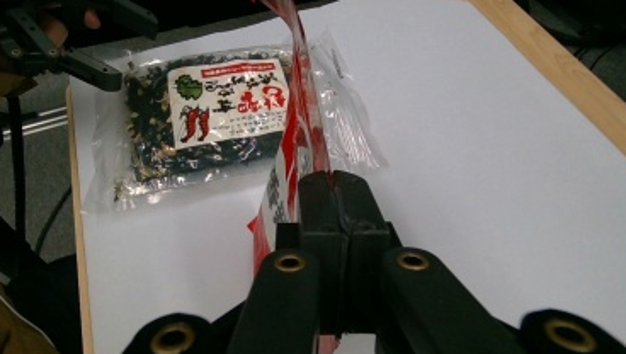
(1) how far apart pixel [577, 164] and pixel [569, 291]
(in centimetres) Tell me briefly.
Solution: Straight line: 13.0 cm.
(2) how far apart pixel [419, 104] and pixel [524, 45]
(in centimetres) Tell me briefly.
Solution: Straight line: 19.2 cm.
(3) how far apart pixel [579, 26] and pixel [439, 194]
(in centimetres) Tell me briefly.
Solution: Straight line: 152.7 cm.
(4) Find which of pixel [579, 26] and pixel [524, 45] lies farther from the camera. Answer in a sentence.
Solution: I think pixel [579, 26].
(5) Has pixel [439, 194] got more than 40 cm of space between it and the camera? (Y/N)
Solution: N
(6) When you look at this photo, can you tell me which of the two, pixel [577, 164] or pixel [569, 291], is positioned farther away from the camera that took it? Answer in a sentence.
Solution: My answer is pixel [577, 164].
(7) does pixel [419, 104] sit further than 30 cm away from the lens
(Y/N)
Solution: Y
